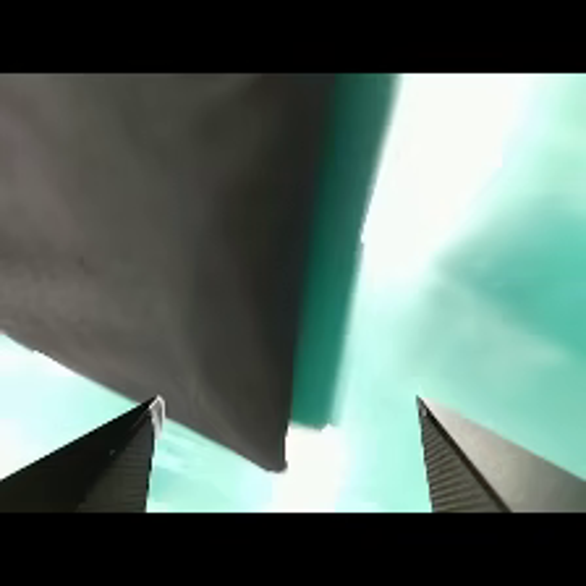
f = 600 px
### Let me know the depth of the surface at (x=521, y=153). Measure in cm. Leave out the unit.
14.6

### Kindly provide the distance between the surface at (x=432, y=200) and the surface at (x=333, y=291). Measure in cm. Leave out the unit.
4.5

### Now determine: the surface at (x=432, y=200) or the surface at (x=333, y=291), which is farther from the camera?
surface at (x=333, y=291)

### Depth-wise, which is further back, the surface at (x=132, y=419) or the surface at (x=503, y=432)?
surface at (x=503, y=432)

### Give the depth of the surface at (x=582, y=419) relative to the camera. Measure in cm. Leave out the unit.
16.4

